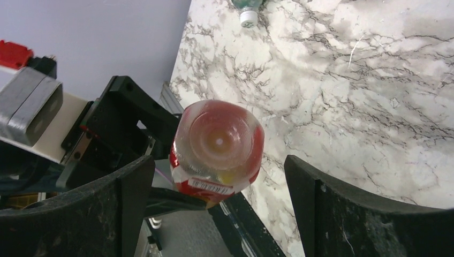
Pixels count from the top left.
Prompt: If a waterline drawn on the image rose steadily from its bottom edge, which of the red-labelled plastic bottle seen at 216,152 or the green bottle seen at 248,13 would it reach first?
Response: The red-labelled plastic bottle

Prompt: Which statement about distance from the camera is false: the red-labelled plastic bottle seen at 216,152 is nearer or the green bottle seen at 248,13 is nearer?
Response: The green bottle is nearer

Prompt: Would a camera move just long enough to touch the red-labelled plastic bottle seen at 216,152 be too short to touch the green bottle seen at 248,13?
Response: Yes

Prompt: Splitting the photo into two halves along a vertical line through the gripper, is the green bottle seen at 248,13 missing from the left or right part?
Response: Left

